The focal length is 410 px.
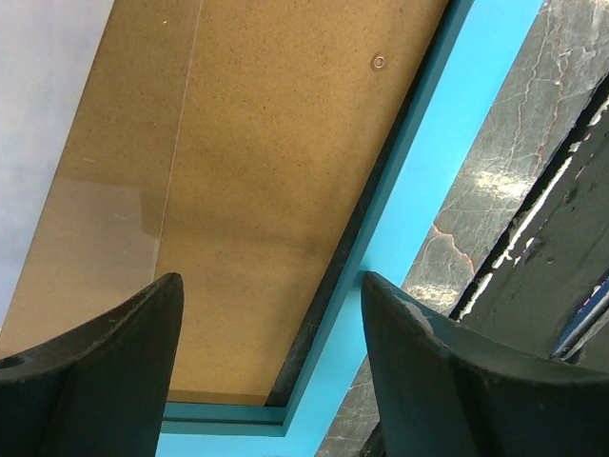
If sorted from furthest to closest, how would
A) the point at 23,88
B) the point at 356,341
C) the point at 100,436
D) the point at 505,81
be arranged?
the point at 356,341, the point at 505,81, the point at 23,88, the point at 100,436

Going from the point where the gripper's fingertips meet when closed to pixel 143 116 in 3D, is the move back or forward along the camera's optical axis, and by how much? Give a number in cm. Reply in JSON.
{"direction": "back", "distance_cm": 2.1}

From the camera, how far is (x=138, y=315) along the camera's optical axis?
0.327 ft

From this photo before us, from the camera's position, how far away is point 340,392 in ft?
0.61

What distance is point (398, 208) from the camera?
0.464 feet

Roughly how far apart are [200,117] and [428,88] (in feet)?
0.23

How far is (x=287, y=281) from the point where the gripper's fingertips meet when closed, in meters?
0.03

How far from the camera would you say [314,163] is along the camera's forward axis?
14.7cm

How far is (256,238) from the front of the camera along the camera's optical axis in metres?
0.16

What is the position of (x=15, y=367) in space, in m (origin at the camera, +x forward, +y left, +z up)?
(0.067, 0.050, -0.024)

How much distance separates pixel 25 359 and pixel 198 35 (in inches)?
3.76

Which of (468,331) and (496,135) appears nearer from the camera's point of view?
(468,331)

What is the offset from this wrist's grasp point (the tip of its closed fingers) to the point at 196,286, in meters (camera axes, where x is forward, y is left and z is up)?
(0.018, 0.032, -0.005)

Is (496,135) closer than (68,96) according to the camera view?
No

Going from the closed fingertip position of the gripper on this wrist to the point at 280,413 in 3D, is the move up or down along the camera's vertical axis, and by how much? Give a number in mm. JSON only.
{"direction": "down", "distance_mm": 74}

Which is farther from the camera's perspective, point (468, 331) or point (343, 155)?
point (343, 155)

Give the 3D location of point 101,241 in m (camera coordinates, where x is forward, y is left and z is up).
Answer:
(0.148, 0.076, -0.005)

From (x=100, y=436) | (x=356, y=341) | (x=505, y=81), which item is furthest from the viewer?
(x=356, y=341)

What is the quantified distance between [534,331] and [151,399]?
18.6 cm

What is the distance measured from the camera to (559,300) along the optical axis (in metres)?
0.20

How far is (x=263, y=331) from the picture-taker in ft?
0.61

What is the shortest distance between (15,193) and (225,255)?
76 millimetres

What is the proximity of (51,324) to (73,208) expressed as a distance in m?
0.06

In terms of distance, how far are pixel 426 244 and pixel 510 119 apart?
5.6cm

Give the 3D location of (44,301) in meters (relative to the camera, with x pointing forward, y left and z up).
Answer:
(0.157, 0.104, -0.029)

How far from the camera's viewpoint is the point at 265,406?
20.9cm

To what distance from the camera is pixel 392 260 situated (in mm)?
151
